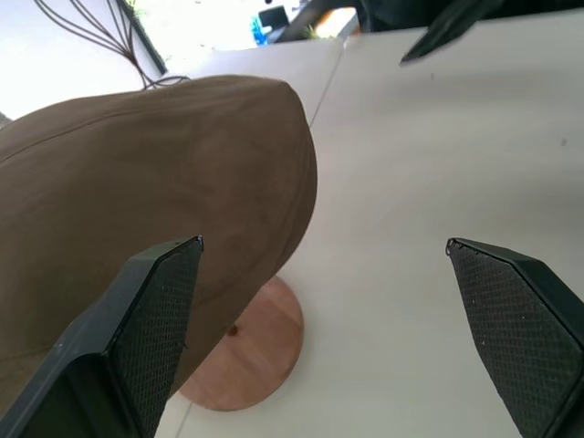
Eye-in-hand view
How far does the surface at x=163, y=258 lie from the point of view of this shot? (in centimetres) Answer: 7.9
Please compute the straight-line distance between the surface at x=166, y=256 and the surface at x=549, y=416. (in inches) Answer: 3.2
